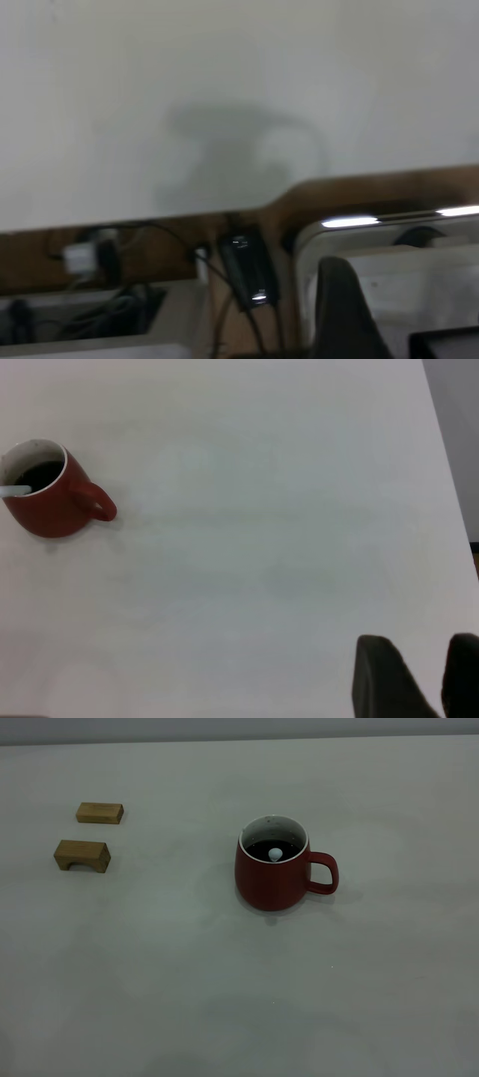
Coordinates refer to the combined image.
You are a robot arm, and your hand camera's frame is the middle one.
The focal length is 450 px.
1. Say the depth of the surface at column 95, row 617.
50.1 cm
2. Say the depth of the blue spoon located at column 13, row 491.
50.4 cm
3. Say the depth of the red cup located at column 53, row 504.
50.8 cm
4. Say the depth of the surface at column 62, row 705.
45.4 cm
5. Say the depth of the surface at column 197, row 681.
46.3 cm
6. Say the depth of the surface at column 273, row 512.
56.3 cm
